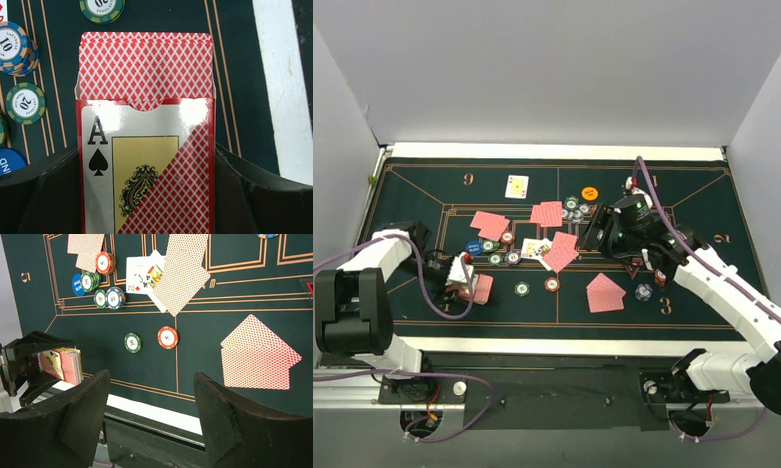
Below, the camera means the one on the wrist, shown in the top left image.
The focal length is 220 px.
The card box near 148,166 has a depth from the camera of 3.9 inches.
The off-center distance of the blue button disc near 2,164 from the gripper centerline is 5.6 inches left.
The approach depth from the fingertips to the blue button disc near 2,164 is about 0.4 inches.
